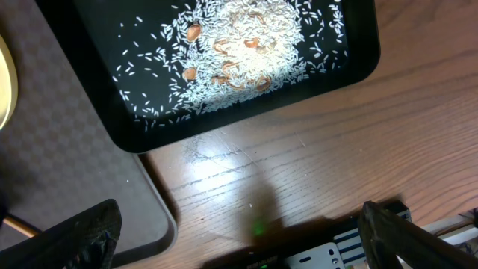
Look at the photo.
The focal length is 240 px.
Is the black tray at pixel 135,140 located at the right of the gripper, in this picture? Yes or no? no
how much further does the gripper need to advance to be level with the black tray at pixel 135,140
I need it in inches. Leave out the unit. 6.6
